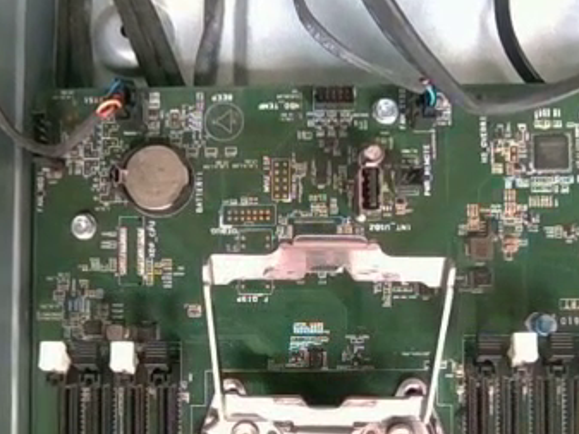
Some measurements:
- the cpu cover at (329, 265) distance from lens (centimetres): 20
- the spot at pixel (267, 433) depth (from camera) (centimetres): 20
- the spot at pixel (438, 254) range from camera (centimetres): 21
